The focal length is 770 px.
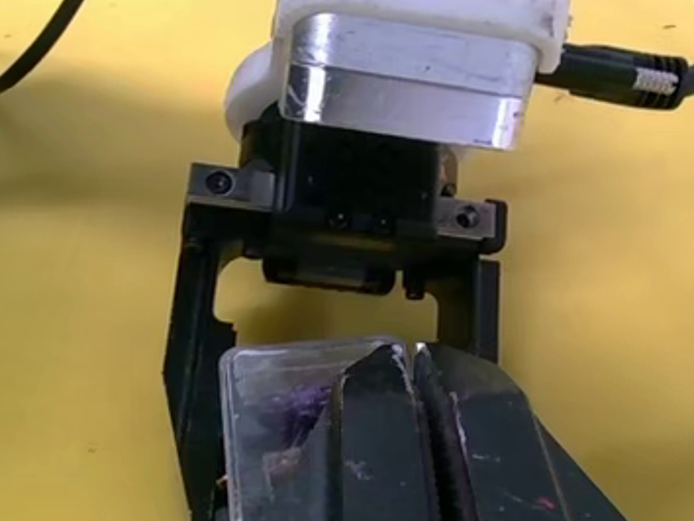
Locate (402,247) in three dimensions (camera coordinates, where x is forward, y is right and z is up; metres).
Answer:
(0.178, 0.013, 0.003)

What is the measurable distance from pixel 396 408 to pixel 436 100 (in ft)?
0.200

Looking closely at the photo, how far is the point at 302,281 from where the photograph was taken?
0.647 ft

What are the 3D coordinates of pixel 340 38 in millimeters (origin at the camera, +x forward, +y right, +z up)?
(117, -1, 33)

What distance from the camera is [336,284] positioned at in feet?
0.652

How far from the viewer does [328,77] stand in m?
0.119

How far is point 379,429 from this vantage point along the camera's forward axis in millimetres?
71

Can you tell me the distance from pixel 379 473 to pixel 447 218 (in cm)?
11.5

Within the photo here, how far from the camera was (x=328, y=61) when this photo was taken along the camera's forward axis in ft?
0.388

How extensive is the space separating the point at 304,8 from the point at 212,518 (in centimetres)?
10.6

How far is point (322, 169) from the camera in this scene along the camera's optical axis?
0.172 m

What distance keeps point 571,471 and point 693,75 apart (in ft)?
0.342

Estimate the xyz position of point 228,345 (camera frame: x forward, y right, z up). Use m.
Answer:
(0.173, -0.027, -0.019)

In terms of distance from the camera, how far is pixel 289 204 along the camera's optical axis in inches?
6.67

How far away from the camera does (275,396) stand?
0.154 meters

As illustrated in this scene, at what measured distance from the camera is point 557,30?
0.119 metres
